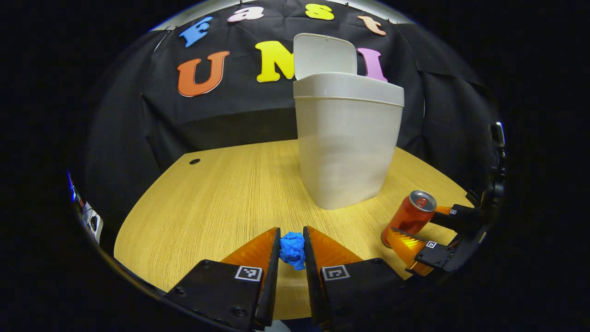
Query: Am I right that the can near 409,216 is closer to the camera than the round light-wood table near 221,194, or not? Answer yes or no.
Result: yes
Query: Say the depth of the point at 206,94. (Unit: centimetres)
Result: 50.8 centimetres
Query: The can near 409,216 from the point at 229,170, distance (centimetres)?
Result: 48.7 centimetres
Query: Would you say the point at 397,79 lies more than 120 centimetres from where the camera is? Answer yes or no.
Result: no
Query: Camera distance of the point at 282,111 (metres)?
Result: 0.624 metres
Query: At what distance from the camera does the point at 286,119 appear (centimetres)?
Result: 64.6 centimetres
